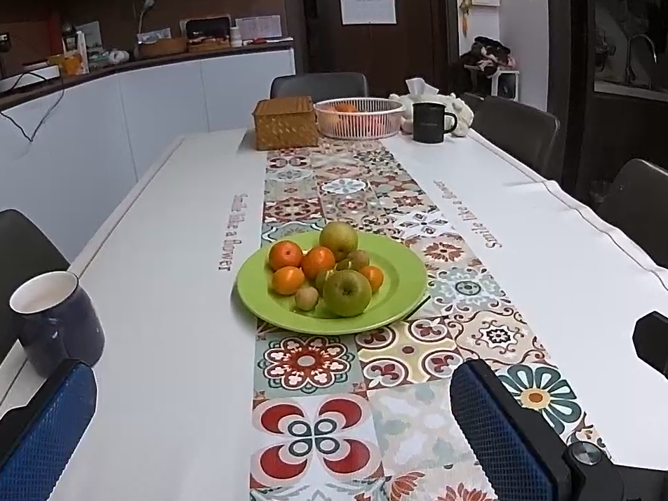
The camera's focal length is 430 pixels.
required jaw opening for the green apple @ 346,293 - 0.047 m
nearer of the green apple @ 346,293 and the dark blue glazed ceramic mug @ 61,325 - the dark blue glazed ceramic mug
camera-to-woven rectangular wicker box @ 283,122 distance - 1.052 m
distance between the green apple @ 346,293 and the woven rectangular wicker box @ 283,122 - 0.718 m
